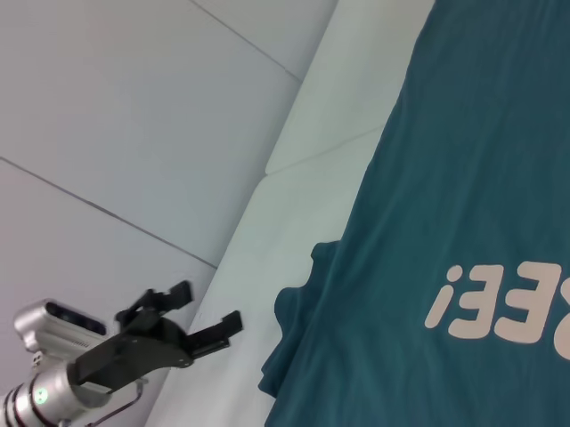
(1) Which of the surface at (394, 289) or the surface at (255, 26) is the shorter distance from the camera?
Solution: the surface at (394, 289)
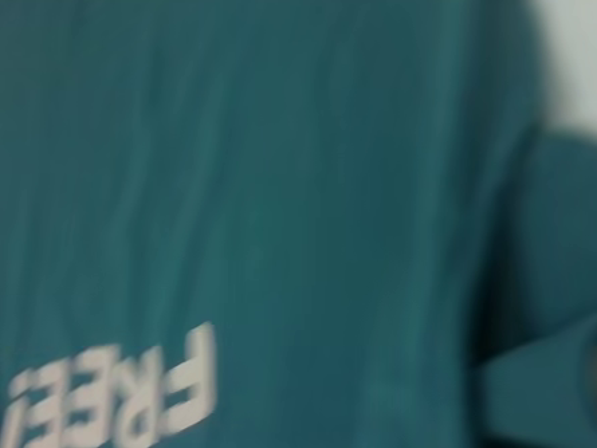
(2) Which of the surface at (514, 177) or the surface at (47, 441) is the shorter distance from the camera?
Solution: the surface at (514, 177)
